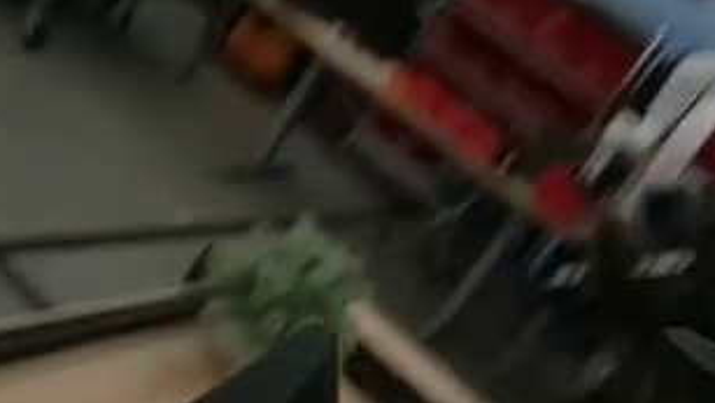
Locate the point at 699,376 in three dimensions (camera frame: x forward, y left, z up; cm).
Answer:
(8.6, -4.1, -2.1)

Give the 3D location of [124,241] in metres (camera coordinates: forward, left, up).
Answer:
(2.727, 0.802, -0.142)

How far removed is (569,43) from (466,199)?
1.002 meters

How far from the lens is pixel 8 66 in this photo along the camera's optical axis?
3438 mm

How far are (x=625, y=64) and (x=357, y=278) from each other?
3611 mm

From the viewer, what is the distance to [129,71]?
4226mm

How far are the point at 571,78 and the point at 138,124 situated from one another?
220.8 centimetres

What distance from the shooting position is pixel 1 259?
2263 mm

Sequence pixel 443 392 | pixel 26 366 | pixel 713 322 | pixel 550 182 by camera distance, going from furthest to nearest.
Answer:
1. pixel 550 182
2. pixel 443 392
3. pixel 26 366
4. pixel 713 322

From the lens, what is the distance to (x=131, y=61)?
4399 mm

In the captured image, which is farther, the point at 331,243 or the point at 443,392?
the point at 443,392

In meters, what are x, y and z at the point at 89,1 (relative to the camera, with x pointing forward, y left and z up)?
(4.717, 1.568, 1.181)

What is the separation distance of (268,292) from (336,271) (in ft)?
0.224

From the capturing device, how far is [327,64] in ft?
11.801

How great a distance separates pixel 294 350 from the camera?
0.097m

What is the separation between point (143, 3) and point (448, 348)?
334.9 centimetres

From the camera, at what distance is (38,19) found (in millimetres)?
3749

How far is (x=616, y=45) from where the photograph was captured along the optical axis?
3926 millimetres

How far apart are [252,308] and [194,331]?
4.12 inches

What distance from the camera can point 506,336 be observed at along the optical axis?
3780 mm

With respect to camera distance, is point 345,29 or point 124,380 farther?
point 345,29

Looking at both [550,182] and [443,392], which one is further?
[550,182]

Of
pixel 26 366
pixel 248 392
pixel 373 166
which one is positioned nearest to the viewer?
pixel 248 392
